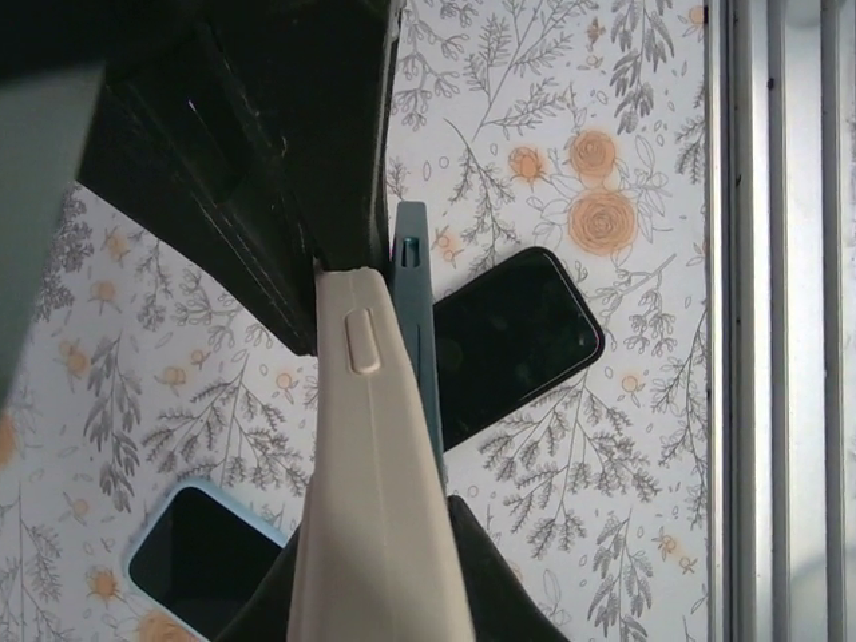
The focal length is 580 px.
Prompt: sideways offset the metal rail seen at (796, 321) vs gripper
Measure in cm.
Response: right: 23.8 centimeters

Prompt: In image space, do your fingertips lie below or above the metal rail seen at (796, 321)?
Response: below

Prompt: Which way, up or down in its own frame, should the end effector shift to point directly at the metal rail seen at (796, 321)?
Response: down

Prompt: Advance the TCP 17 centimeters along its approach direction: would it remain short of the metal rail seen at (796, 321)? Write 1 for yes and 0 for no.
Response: 1

